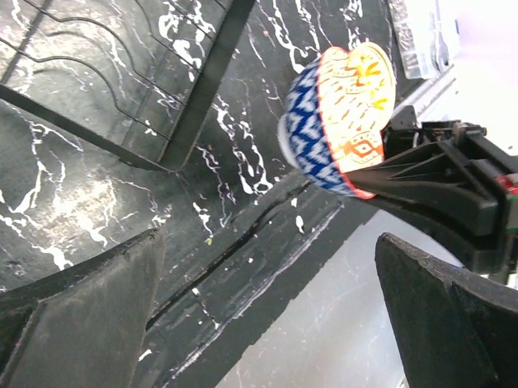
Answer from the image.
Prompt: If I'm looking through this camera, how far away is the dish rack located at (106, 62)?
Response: 0.304m

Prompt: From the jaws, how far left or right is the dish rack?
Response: left: 0.141m

